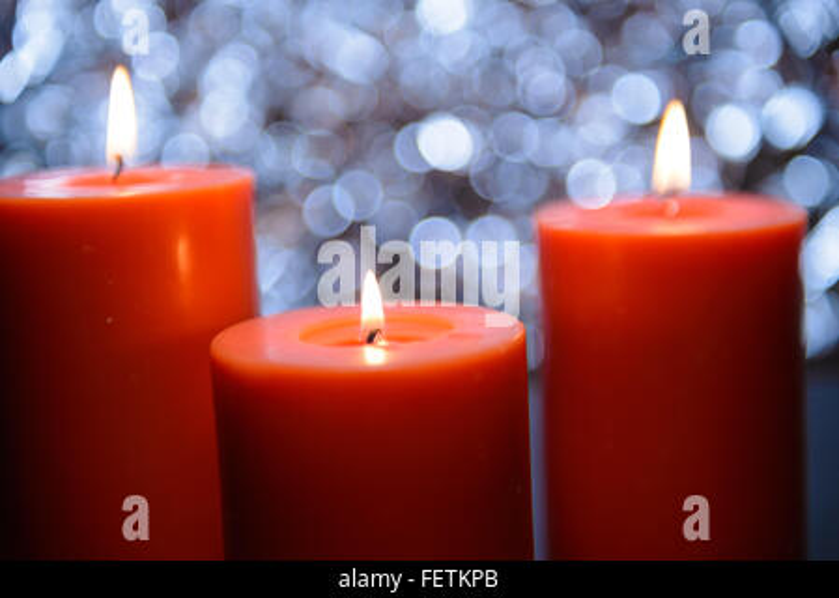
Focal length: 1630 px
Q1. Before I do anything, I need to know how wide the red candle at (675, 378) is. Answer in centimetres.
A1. 6.1cm

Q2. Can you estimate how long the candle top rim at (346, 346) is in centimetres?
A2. 7.3cm

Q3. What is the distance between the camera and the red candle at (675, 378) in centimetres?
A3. 39.4cm

